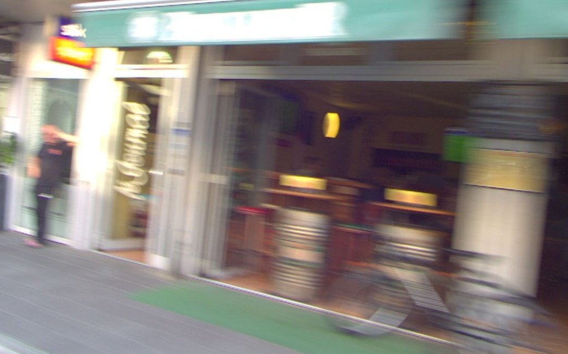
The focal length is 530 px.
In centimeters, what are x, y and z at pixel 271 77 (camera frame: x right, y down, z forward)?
(-14, -100, 561)

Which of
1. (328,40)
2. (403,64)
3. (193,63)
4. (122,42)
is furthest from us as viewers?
(193,63)

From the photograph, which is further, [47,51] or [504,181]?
[47,51]

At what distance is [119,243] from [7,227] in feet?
6.20

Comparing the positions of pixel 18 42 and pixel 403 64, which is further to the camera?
pixel 18 42

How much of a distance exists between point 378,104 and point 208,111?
6941 millimetres

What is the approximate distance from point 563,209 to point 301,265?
557 centimetres

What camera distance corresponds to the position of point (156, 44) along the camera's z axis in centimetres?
398

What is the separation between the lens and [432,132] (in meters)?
13.6

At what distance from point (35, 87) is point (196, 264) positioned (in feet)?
12.4

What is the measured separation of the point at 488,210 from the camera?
14.8ft

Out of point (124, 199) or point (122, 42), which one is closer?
point (122, 42)

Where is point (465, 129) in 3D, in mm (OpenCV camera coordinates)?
(4297, -1078, 12955)

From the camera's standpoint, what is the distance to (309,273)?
549 cm

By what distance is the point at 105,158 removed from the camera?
22.7 ft

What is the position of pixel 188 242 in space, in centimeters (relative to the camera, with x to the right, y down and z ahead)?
(-109, 72, 602)

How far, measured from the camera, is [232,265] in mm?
6098

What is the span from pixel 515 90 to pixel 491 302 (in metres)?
1.66

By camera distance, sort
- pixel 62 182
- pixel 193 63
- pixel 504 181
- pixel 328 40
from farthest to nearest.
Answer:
pixel 62 182, pixel 193 63, pixel 504 181, pixel 328 40

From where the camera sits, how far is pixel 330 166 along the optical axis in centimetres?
1348

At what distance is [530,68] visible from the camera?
4419mm

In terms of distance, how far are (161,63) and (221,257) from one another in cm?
251

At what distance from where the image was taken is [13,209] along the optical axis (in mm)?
7644
